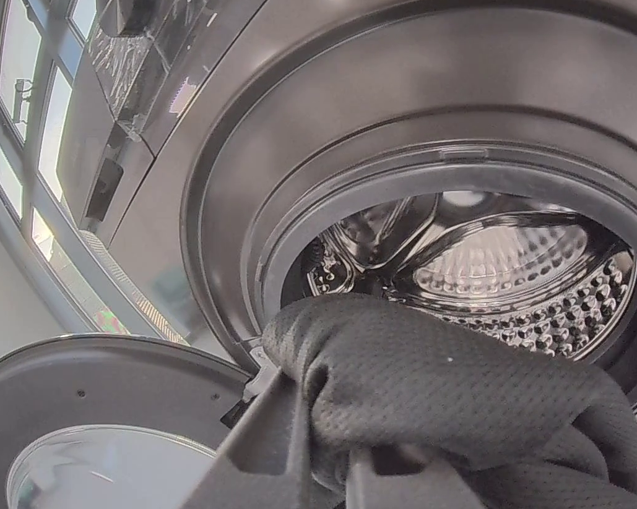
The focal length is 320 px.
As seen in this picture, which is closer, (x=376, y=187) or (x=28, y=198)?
(x=376, y=187)

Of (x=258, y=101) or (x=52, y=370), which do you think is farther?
(x=52, y=370)

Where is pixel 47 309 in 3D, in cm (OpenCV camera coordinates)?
(-290.5, 74.6, 290.7)

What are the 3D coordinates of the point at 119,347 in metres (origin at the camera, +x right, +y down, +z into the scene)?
(-0.188, 0.097, 0.281)

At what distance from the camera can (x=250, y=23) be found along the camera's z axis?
128 mm

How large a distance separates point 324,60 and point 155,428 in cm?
34.6

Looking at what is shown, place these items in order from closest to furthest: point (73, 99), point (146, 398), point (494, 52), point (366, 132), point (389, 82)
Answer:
1. point (494, 52)
2. point (389, 82)
3. point (366, 132)
4. point (73, 99)
5. point (146, 398)

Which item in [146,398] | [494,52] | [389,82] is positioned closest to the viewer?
[494,52]

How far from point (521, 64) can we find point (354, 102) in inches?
3.14

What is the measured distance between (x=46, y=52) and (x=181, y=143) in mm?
2006

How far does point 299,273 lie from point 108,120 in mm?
203

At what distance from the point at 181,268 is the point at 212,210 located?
0.09m

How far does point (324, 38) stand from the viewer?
12.4cm

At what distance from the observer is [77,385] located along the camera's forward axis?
0.26 meters

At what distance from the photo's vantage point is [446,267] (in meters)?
0.53

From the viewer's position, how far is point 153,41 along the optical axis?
0.482 ft

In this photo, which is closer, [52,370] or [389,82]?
[389,82]

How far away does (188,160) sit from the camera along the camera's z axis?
0.20m

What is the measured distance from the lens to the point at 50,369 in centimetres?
25.0

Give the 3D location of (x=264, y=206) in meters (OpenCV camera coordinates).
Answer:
(-0.037, -0.032, 0.212)

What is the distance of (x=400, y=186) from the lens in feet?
0.51

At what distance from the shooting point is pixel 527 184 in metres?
0.13

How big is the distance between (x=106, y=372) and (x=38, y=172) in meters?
2.82
